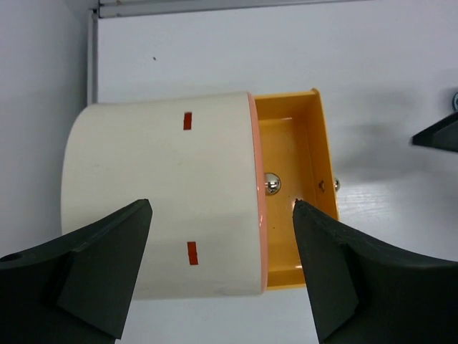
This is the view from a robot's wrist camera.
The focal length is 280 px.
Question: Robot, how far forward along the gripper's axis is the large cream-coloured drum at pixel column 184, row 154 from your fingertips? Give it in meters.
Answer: 0.083 m

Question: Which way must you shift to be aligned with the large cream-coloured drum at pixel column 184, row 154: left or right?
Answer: left

